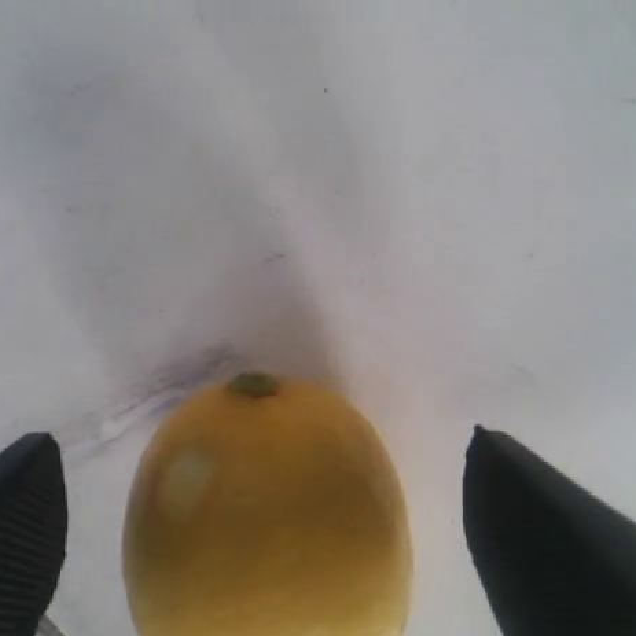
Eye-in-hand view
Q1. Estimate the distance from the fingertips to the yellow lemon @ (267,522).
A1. about 1.3 cm

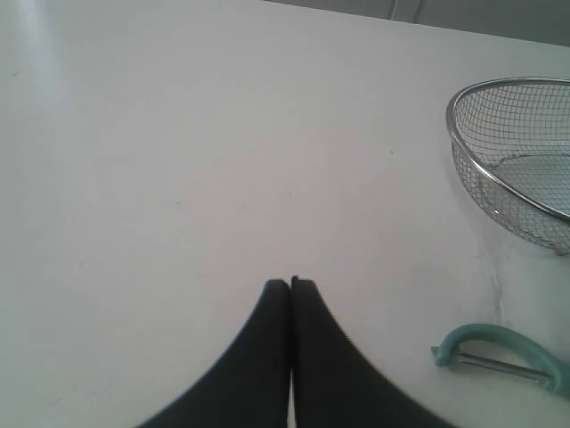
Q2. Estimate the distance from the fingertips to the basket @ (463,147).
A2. about 26.7 cm

